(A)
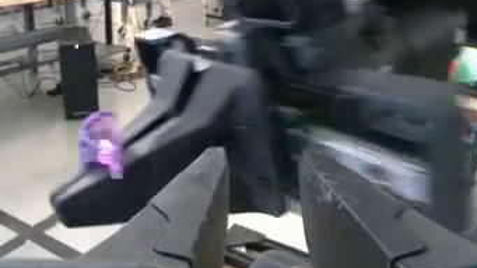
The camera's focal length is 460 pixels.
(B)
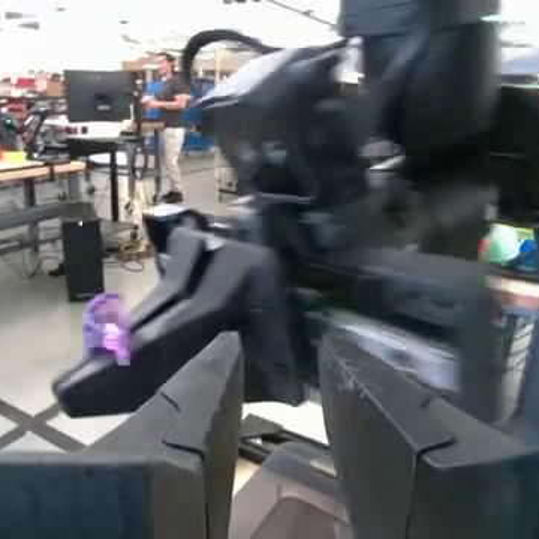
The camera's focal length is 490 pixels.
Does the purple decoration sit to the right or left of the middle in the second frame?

left

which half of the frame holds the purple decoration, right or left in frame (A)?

left

